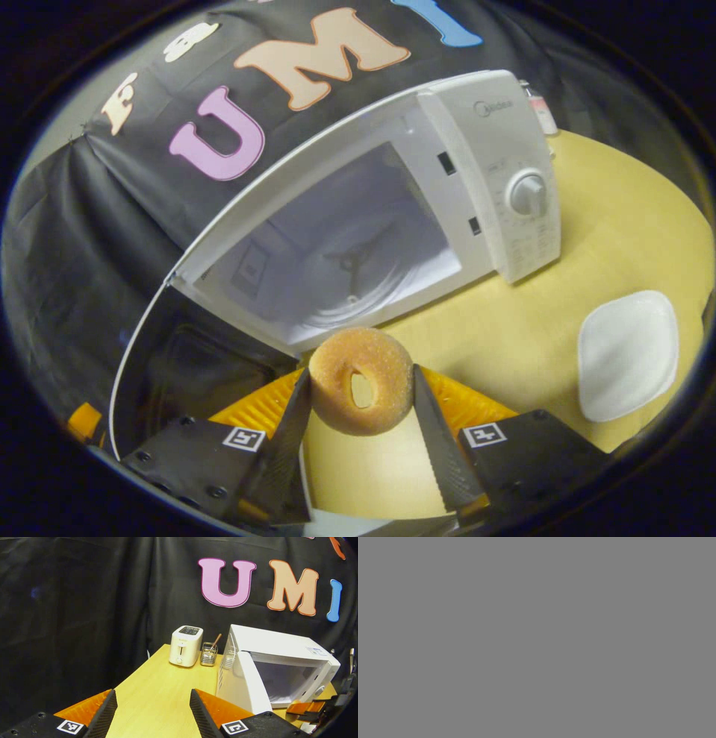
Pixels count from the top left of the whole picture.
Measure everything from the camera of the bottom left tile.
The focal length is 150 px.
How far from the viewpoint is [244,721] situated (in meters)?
0.076

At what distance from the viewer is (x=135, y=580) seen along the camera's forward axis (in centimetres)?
70.1

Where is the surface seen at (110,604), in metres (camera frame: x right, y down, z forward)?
(-0.295, -0.163, 0.562)

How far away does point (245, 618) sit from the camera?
723 mm

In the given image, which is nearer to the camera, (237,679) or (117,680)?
(237,679)

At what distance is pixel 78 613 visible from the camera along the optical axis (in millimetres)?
423

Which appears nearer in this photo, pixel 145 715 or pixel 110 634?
pixel 145 715

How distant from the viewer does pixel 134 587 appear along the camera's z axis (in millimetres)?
710

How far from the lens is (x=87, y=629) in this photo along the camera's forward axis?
1.571 ft

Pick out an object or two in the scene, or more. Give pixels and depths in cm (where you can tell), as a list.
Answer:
- white toaster (186, 645): 60.9 cm
- white microwave oven (283, 665)
- pale wooden table (155, 706): 40.2 cm

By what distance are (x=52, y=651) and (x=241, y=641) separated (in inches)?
22.97

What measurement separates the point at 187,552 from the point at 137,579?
0.349 meters

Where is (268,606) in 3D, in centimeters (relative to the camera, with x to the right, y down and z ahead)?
(47.9, -16.9, 64.3)

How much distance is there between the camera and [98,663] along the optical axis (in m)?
0.563

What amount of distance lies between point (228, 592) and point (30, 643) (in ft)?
2.930

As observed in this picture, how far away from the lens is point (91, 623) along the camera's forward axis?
491 mm

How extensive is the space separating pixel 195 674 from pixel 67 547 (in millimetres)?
756

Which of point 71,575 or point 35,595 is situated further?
point 71,575
